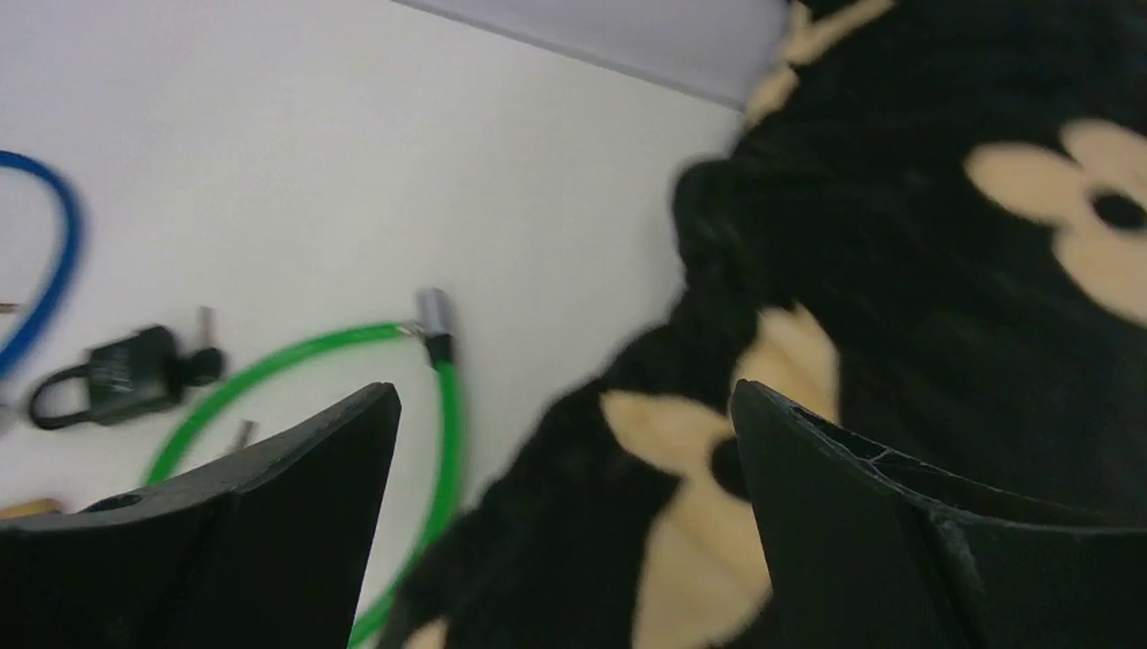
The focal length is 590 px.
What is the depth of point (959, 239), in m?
0.239
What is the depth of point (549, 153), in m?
0.514
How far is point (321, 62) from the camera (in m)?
0.545
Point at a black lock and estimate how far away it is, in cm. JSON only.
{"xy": [137, 375], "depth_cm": 36.4}
